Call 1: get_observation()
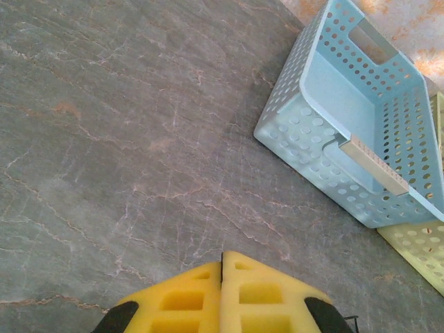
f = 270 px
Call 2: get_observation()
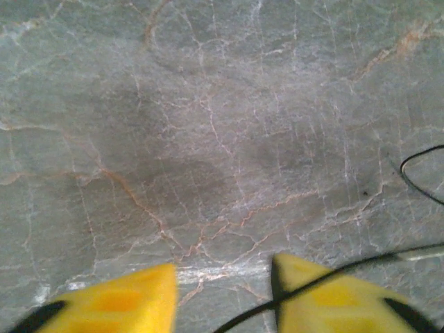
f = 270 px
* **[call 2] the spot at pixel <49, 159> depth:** 10 cm
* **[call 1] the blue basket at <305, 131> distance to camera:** 26 cm
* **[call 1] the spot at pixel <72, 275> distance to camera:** 17 cm
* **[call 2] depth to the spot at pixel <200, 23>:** 10 cm
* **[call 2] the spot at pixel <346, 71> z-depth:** 13 cm
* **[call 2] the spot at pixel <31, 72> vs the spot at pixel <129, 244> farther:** the spot at pixel <129, 244>
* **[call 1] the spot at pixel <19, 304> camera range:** 15 cm
